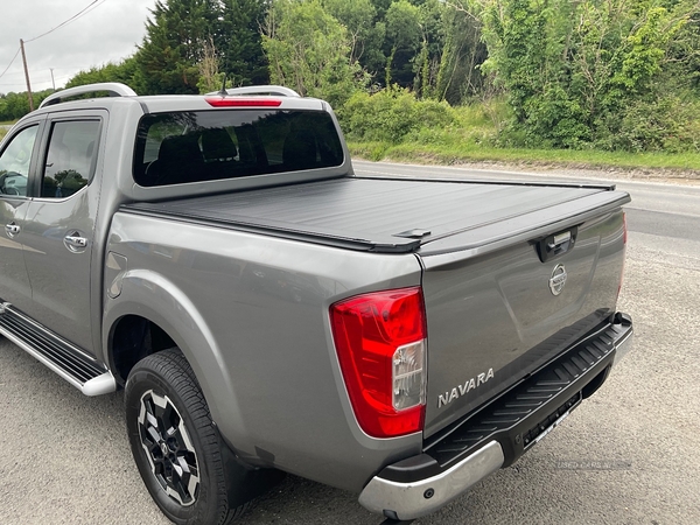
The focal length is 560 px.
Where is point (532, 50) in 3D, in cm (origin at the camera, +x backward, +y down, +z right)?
(-2042, -766, 661)

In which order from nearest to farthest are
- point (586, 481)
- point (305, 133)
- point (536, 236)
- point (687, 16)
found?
point (536, 236) < point (586, 481) < point (305, 133) < point (687, 16)

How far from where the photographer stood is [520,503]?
2.61 m

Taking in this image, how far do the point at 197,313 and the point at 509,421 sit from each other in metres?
1.23

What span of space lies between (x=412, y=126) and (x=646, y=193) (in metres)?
15.3

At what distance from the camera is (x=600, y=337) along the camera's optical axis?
272cm

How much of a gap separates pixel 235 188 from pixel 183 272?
142 cm

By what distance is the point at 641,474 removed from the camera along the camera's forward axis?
110 inches

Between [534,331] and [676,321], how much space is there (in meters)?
3.16

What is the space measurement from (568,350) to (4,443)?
3.11 meters

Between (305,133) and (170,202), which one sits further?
(305,133)

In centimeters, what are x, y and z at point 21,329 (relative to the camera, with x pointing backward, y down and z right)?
(-379, 45, -220)

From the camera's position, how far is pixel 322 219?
248 centimetres

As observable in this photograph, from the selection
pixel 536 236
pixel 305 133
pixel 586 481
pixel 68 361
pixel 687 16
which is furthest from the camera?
pixel 687 16

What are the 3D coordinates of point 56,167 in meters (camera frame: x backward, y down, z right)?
(-3.37, -0.57, -1.75)

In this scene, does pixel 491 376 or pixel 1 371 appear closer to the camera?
pixel 491 376

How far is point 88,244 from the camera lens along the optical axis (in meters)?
2.85

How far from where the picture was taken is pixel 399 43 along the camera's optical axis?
5728 centimetres

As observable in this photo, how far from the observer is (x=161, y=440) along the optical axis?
2531mm

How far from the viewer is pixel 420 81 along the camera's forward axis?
157 feet

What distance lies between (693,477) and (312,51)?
35360 mm

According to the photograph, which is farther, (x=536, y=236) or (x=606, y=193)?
(x=606, y=193)

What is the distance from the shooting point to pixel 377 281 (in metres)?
1.71
